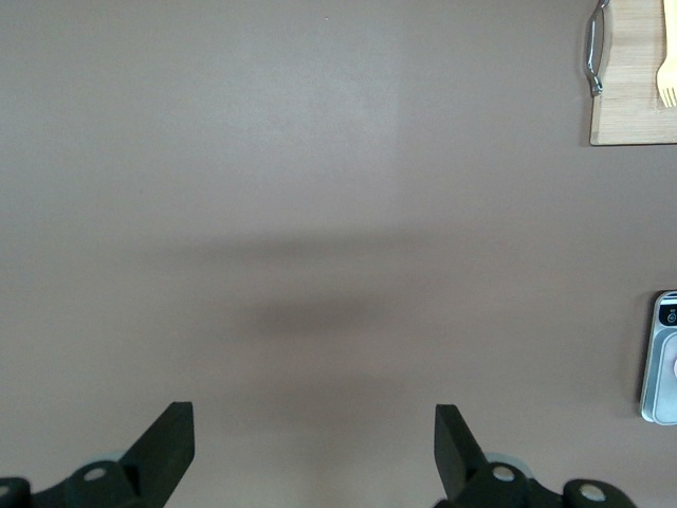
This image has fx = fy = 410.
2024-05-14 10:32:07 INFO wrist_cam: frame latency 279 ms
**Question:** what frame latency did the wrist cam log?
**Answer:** 279 ms

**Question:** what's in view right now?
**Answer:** A wooden board with a metal handle, a fork on it, a light blue device at the right edge, and two black gripper fingers on a plain grey surface.

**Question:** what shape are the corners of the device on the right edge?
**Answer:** rounded

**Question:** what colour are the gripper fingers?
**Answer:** black

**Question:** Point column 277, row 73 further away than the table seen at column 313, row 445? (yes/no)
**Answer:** No.

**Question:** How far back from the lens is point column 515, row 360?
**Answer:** 22.9 in.

